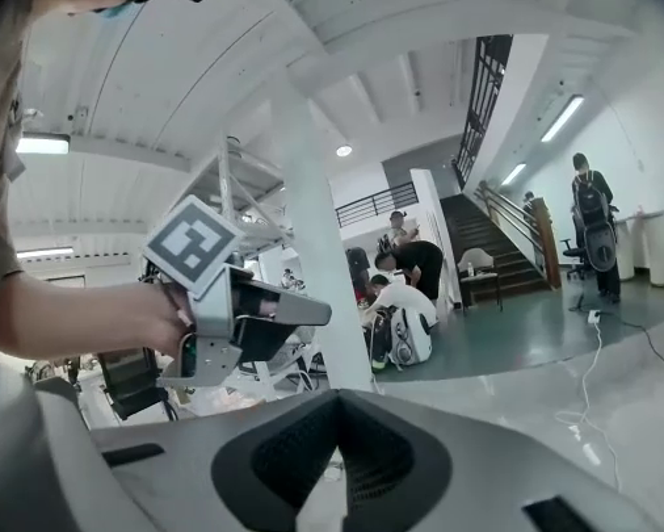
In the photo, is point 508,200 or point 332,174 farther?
point 332,174

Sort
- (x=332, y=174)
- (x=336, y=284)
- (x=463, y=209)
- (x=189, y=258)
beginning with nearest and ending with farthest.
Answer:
(x=189, y=258), (x=336, y=284), (x=463, y=209), (x=332, y=174)

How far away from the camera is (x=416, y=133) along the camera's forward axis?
532.5 cm

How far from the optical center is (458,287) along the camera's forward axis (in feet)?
7.334

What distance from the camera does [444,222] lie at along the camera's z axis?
7.826ft

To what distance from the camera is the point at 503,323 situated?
1.345 metres

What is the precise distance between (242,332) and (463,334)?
5.994 feet

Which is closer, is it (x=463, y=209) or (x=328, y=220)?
(x=328, y=220)

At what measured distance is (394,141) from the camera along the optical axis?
5.656m

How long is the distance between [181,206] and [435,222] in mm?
2916

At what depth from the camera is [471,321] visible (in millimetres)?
1661

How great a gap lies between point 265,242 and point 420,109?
22.545 ft

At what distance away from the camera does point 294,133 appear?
1183 millimetres

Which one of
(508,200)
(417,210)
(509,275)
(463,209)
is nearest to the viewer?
(509,275)

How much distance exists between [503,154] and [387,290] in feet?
10.635

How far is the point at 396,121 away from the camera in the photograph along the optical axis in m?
5.523

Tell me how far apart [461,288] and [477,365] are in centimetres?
152.1

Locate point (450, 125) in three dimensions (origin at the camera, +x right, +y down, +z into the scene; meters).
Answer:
(3.476, -4.331, 4.834)

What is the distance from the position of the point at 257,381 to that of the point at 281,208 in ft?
17.998

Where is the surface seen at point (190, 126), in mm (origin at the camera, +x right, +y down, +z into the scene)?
(-1318, -1333, 1473)

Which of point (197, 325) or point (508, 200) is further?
point (508, 200)

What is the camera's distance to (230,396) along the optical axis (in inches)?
52.57

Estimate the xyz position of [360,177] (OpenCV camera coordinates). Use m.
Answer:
(0.909, -2.928, 6.338)
